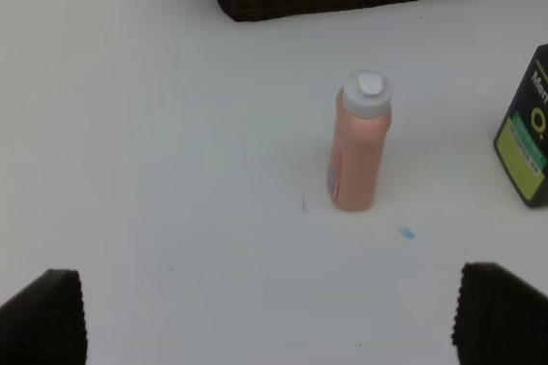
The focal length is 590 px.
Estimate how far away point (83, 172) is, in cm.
44.9
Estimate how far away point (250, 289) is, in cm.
39.0
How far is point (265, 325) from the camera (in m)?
0.376
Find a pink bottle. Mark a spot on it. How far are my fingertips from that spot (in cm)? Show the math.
Where the fingertips would meet: pixel (268, 286), depth ≈ 12.4 cm
Pink bottle: pixel (364, 100), depth ≈ 34.0 cm
Ahead = object depth - fingertip depth = 34.0 - 12.4 = 21.6 cm
Right of the fingertips ≈ 6.2 cm
Down from the fingertips ≈ -5.5 cm
Straight-line distance = √(ahead² + right² + down²) = √(21.6² + 6.2² + (-5.5)²) = 23.1 cm
